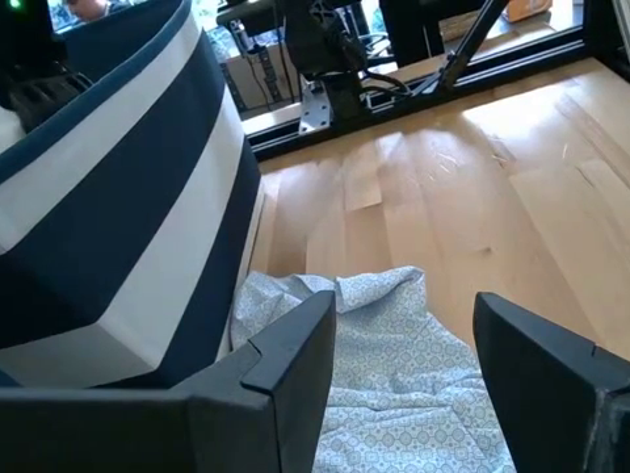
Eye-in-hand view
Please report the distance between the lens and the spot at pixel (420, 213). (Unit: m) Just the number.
0.47

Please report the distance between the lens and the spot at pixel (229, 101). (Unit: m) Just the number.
0.51

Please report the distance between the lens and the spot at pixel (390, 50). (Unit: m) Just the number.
0.91

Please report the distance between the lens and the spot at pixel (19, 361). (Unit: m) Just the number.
0.29

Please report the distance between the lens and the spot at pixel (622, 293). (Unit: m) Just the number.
0.31

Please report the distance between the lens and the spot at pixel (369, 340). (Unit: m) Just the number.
0.35

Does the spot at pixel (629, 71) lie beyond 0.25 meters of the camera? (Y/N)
Y.

